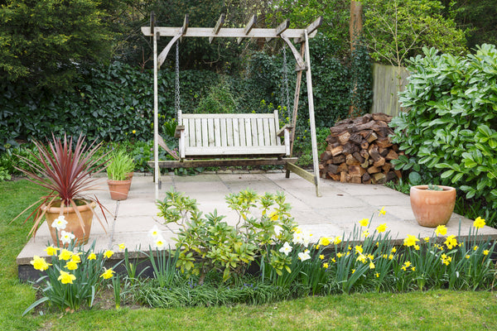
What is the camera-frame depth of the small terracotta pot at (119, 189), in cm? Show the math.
Edges: (107, 182), (131, 182)
Actual size across the line of sight ≈ 24.1 cm
Size in pixels = 131 − 107 = 24 px
Focal length ≈ 430 px
Depth = focal length × actual size ÷ size in pixels = 430 × 24.1 ÷ 24 = 431.8 cm
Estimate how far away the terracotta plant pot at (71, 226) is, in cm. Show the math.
Edges: (41, 207), (95, 207)
Actual size across the line of sight ≈ 34.4 cm
Size in pixels = 95 − 41 = 54 px
Depth = focal length × actual size ÷ size in pixels = 430 × 34.4 ÷ 54 = 273.9 cm
